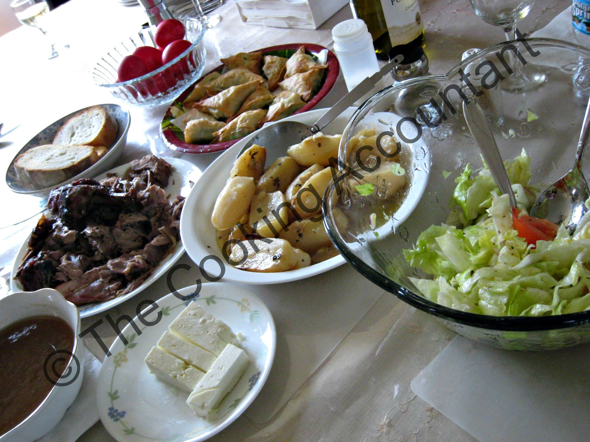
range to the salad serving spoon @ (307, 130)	791 mm
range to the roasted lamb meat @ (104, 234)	774 mm
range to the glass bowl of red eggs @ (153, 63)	1067 mm
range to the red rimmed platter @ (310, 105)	852 mm
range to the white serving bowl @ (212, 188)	771 mm
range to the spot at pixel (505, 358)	555 mm
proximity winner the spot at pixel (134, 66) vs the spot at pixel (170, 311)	The spot at pixel (170, 311)
